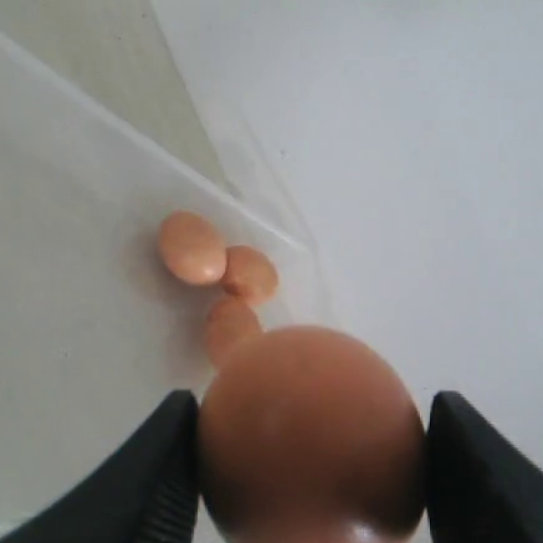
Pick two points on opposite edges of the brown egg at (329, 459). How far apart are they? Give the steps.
Real size ~ 3.8 cm
Endpoints: (200, 459), (423, 459)
Apparent size = 423 - 200 = 223 px
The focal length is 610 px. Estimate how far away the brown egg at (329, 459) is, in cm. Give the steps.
Distance from the camera = focal length * real size / apparent size = 610 * 3.8 / 223 = 10.4 cm
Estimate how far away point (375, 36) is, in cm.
44.0
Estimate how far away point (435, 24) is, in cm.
41.5
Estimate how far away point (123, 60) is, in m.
0.496
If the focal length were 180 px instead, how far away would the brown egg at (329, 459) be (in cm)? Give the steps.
Distance from the camera = focal length * real size / apparent size = 180 * 3.8 / 223 = 3.1 cm
